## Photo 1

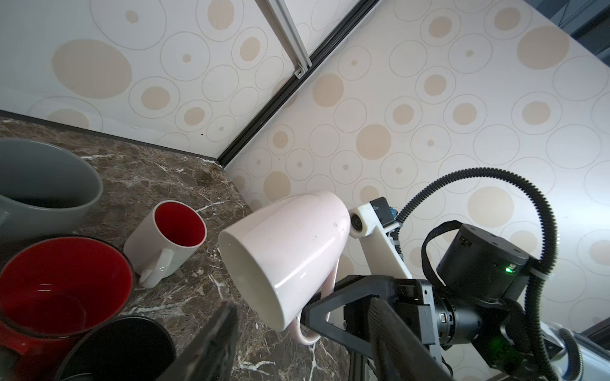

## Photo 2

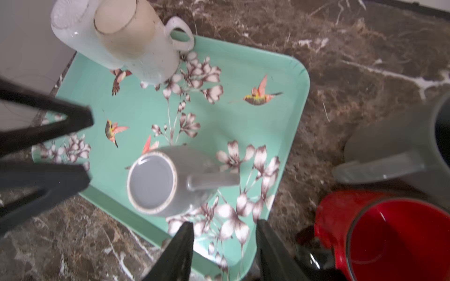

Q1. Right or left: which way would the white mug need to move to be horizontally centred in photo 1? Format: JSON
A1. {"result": "right"}

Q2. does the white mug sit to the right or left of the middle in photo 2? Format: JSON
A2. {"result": "left"}

